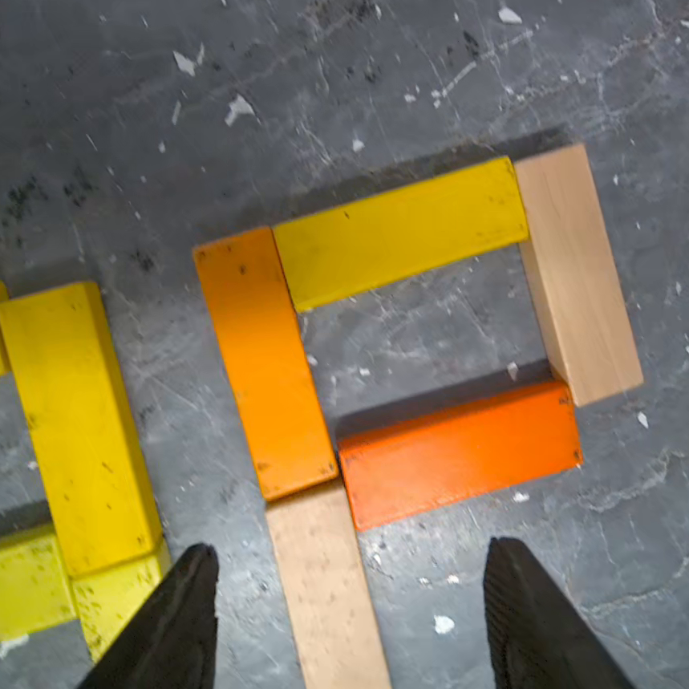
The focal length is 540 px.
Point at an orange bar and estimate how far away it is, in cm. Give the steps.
Pixel: (508, 439)
Opposite edges: (346, 487), (575, 419)
Size in the image = √((575 - 346)² + (487 - 419)²) = 239 px
True size ≈ 8.8 cm
Distance from the camera = focal length · true size / size in the image = 540 · 8.8 / 239 = 19.9 cm
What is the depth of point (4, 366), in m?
0.180
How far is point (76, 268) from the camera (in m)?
0.195
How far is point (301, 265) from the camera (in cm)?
18.9
